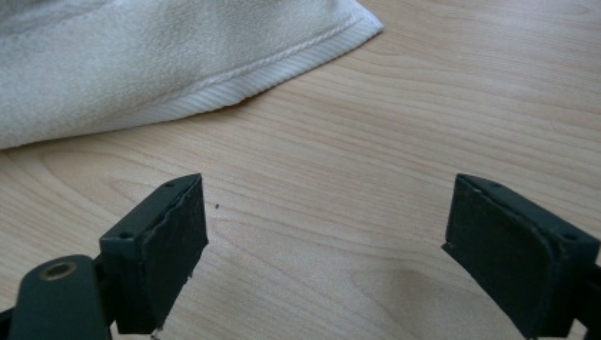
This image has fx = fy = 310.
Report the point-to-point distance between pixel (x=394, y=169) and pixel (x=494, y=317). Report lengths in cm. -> approx 6.6cm
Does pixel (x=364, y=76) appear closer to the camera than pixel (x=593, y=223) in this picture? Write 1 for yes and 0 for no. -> 0
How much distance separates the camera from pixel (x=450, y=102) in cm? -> The camera is 15.9cm from pixel (x=450, y=102).
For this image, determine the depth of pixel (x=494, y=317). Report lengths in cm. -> The camera is 10.8cm from pixel (x=494, y=317).
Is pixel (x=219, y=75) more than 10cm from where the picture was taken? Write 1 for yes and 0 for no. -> 1
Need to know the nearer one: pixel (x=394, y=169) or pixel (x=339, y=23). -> That's pixel (x=394, y=169).
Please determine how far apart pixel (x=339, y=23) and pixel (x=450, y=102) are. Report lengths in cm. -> Just about 7.8cm.
